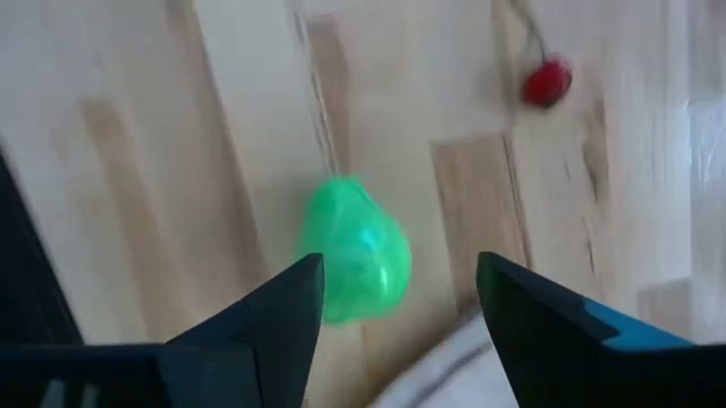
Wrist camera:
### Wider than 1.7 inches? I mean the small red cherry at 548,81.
nope

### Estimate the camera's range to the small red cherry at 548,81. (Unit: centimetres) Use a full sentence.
The distance from the camera to the small red cherry at 548,81 is 16.8 centimetres.

